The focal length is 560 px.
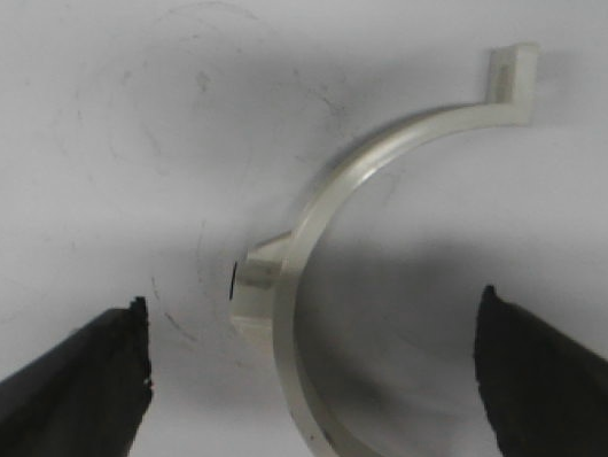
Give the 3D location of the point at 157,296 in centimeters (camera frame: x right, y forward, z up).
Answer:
(-4.5, 17.3, -2.1)

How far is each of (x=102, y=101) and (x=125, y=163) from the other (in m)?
0.019

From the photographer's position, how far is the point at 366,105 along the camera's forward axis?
0.544 feet

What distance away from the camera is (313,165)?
0.168 m

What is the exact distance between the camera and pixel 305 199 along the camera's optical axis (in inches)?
6.67

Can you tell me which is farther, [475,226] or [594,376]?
[475,226]

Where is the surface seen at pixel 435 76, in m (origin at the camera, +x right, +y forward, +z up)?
(0.039, 0.165, 0.045)

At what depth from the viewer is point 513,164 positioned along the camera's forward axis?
0.553ft

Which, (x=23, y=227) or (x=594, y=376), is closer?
(x=594, y=376)

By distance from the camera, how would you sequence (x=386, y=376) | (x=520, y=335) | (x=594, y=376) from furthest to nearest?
(x=386, y=376) → (x=520, y=335) → (x=594, y=376)

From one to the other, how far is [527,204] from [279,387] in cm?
9.4

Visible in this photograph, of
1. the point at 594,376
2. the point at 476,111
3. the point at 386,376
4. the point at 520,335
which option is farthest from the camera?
the point at 386,376

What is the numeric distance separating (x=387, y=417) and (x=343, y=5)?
126 millimetres

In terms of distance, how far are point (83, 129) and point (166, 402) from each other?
0.087 metres

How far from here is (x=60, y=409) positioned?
0.269ft

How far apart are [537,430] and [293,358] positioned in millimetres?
78

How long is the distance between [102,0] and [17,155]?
2.03 inches

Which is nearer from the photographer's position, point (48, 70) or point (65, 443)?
point (65, 443)

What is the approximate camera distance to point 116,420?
0.103m

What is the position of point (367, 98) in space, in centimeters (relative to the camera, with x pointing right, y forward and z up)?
(1.9, 16.5, 3.9)

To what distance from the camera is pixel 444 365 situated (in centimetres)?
17.7

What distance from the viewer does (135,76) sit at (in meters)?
0.164

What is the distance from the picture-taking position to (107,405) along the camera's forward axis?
0.323 feet
